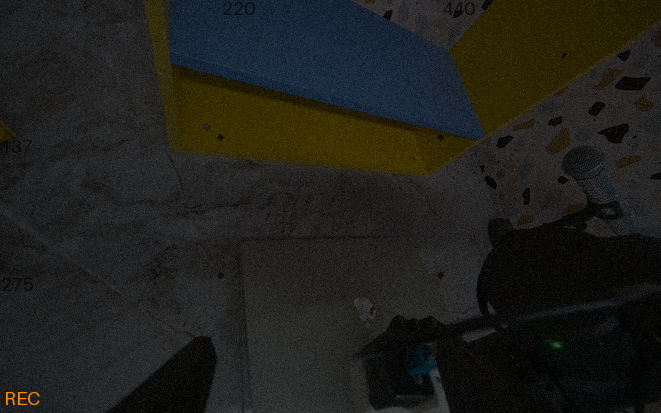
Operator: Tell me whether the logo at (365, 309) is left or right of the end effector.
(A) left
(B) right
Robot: (B)
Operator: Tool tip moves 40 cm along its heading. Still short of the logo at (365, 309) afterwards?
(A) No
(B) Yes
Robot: (A)
